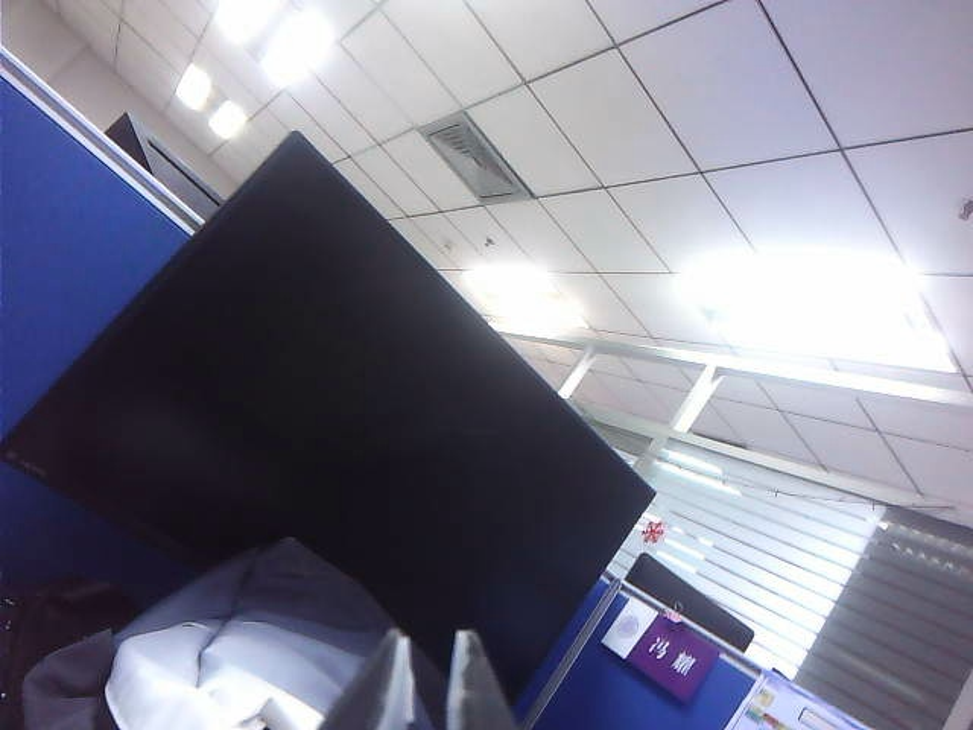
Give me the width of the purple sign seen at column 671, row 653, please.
0.110 m

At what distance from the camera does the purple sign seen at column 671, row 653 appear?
1.001 m

